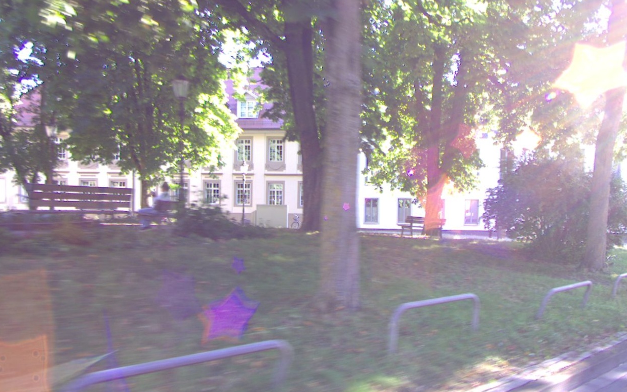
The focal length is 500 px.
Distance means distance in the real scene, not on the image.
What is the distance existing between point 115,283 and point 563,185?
37.2 feet

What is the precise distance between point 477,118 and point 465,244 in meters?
11.8

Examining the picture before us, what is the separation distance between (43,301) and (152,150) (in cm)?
2120

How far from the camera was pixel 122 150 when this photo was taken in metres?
24.1

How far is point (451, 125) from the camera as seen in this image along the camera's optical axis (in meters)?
24.5

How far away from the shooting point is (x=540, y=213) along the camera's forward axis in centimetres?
1332

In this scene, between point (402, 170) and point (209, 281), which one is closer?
point (209, 281)

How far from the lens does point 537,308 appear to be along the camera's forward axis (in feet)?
23.8

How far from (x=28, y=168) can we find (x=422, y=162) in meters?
17.9

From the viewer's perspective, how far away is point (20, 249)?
632 centimetres

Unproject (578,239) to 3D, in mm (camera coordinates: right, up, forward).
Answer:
(7230, -1164, 13883)

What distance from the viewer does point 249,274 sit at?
23.1ft

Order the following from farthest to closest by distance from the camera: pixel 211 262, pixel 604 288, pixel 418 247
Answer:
pixel 418 247 → pixel 604 288 → pixel 211 262

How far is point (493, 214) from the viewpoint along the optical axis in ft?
48.1

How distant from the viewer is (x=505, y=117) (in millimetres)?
25283

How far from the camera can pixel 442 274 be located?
9.31 m

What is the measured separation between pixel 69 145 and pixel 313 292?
24.6m

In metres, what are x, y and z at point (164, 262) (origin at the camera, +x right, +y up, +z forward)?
(-2.04, -0.88, 6.80)

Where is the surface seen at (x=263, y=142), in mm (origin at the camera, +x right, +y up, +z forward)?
(-3977, 4036, 39699)

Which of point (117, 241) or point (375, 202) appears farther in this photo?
point (375, 202)

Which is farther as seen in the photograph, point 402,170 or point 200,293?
point 402,170

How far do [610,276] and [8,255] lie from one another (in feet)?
37.8

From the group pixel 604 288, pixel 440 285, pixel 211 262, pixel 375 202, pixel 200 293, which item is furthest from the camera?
pixel 375 202
